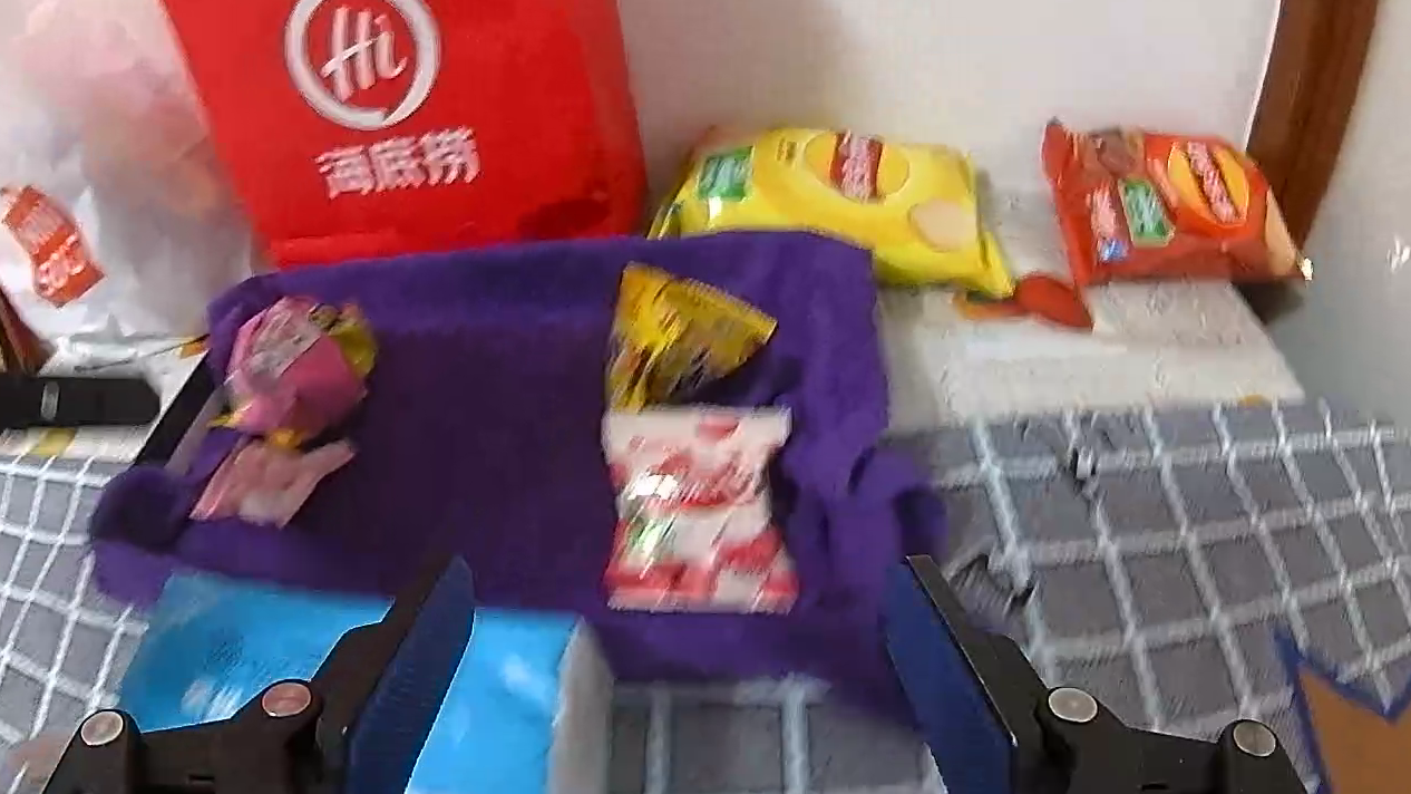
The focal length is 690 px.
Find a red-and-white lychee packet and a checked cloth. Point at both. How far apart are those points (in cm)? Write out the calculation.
Red-and-white lychee packet: pixel (701, 504), depth ≈ 22.9 cm
Checked cloth: pixel (1167, 520), depth ≈ 22.0 cm
Offset across the image ≈ 18.9 cm
Depth offset = 22.9 − 22.0 = 0.9 cm
Straight-line distance = √(offset across the image² + depth offset²) = √(18.9² + 0.9²) = 18.9 cm
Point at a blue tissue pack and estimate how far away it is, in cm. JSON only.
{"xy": [504, 737], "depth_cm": 14.5}
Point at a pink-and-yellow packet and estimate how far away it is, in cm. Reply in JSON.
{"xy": [290, 367], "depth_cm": 24.8}
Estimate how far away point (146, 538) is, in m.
0.241
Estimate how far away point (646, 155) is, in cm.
42.3
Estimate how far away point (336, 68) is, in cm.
28.0
